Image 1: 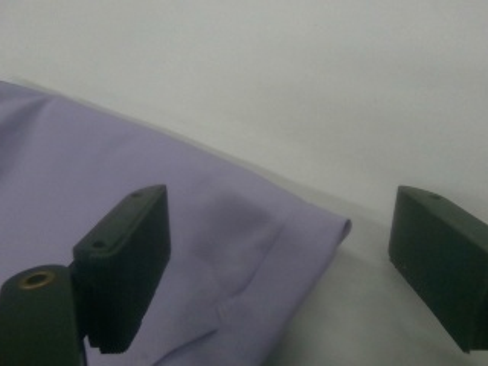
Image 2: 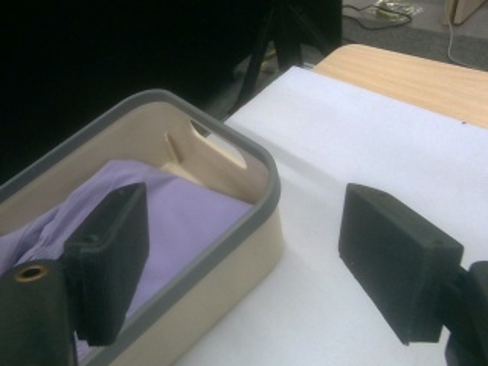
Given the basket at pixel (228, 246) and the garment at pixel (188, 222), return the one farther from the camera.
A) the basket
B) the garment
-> B) the garment
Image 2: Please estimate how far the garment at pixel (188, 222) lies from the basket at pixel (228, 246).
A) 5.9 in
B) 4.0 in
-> B) 4.0 in
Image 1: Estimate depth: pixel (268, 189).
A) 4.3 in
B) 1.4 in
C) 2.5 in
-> A) 4.3 in
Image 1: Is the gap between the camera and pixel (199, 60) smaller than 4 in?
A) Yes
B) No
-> B) No
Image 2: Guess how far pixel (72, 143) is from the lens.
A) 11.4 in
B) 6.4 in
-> A) 11.4 in
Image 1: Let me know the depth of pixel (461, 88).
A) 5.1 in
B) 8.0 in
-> A) 5.1 in
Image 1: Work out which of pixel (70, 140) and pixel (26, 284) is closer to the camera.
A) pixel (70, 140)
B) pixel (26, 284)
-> B) pixel (26, 284)
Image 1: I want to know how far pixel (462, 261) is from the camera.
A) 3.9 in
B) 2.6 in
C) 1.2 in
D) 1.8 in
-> B) 2.6 in
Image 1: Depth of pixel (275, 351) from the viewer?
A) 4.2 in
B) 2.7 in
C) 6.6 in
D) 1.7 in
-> A) 4.2 in
